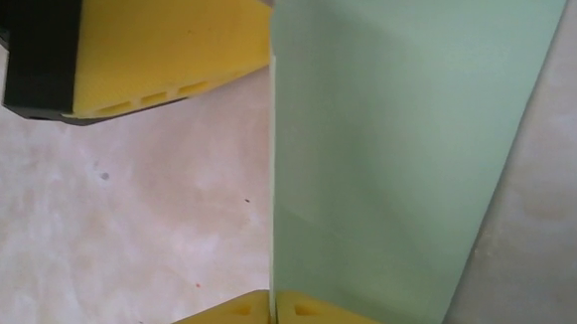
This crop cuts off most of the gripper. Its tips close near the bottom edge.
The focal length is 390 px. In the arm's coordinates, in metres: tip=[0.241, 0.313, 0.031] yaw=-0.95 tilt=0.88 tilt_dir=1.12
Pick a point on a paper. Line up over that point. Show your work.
Paper: at (412, 37)
Spot straight below the gripper: (314, 304)
Offset right in the picture ≈ 0.036 m
Offset up in the picture ≈ 0.073 m
Picture right, in the arm's axes = (cos(yaw), sin(yaw)) = (cos(-0.95), sin(-0.95)) = (0.582, -0.813)
Picture up, in the arm's axes = (-sin(yaw), cos(yaw)) = (0.813, 0.582)
Move = offset right · picture right + offset up · picture up = 0.036 · (0.582, -0.813) + 0.073 · (0.813, 0.582) = (0.080, 0.013) m
New position = tip + move = (0.241, 0.313) + (0.080, 0.013) = (0.321, 0.326) m
Length of the move = √(0.080² + 0.013²) = 0.081 m
Lined up to begin with (within 0.02 m)? 0.081 ≥ 0.02, so no
